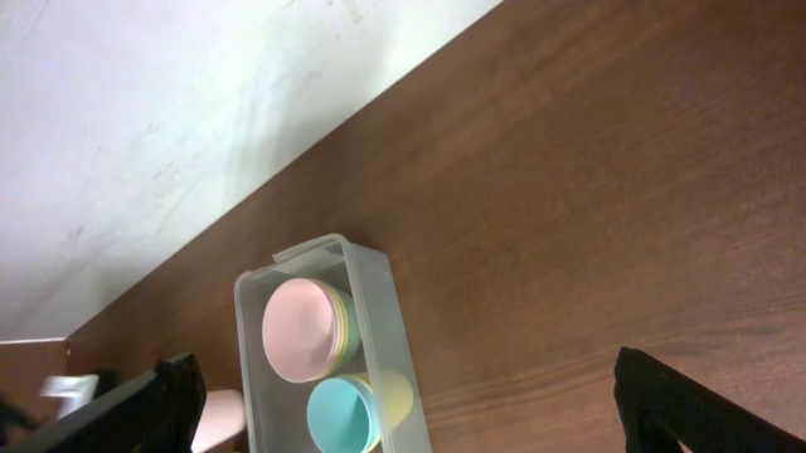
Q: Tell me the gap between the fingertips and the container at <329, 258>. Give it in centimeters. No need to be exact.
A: 41 centimeters
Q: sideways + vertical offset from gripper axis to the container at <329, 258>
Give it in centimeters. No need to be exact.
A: 9 centimeters to the left; 17 centimeters down
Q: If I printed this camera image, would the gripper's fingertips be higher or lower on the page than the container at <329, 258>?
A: lower
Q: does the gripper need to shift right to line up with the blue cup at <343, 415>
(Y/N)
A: N
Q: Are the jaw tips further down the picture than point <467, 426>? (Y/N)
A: N
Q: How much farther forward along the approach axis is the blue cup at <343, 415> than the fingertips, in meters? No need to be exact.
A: 0.21 meters
